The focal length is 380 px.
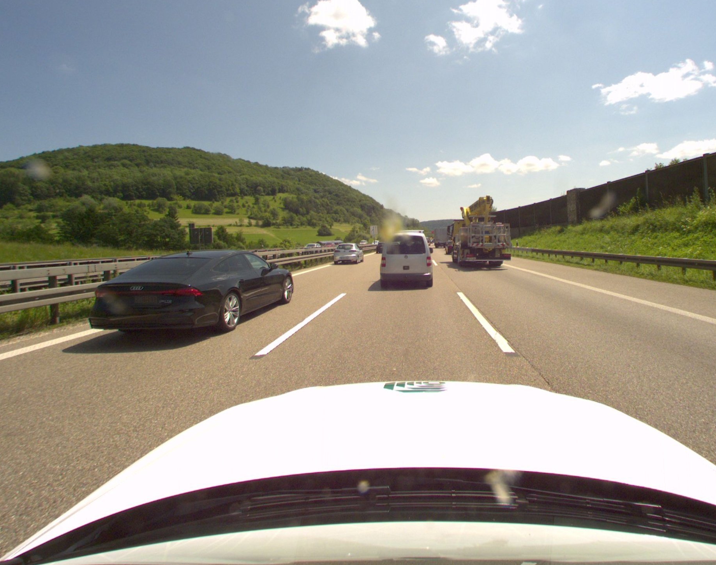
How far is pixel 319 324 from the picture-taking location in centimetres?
727

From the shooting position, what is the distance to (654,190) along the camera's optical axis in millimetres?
21759

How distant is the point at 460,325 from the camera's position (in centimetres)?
668

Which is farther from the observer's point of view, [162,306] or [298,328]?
[298,328]

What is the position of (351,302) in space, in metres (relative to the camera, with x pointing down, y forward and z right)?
(0.47, 9.59, -0.10)

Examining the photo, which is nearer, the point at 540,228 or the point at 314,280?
the point at 314,280

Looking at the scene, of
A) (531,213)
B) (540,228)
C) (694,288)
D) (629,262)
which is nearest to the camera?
(694,288)

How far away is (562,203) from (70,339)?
40.1 m

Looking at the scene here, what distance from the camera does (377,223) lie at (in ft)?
213

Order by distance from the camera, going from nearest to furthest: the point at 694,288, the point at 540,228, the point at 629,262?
the point at 694,288
the point at 629,262
the point at 540,228

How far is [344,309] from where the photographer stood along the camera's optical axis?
341 inches

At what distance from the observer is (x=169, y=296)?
5822 mm

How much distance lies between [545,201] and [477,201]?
25998 mm

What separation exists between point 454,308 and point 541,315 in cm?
186

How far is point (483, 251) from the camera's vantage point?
64.4 feet

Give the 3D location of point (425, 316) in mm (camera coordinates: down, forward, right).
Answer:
(655, 7454, 1355)

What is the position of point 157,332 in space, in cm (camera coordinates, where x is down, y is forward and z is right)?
(65, 578, -271)

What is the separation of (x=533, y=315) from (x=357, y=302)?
416 cm

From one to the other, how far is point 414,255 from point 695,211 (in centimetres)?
1590

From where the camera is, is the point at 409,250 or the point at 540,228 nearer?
the point at 409,250

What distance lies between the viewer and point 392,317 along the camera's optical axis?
7.55 meters

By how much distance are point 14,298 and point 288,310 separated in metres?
4.64

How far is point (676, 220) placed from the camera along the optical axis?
56.5 ft
